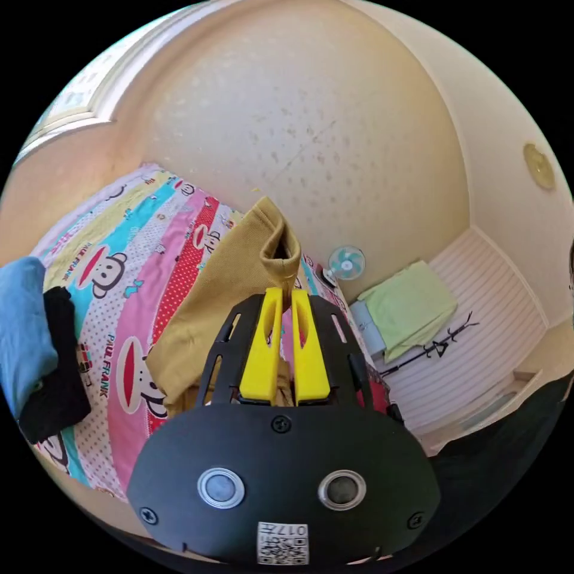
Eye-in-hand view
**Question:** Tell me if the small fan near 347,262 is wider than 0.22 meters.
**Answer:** yes

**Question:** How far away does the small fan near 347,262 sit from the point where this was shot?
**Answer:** It's about 1.571 meters away.

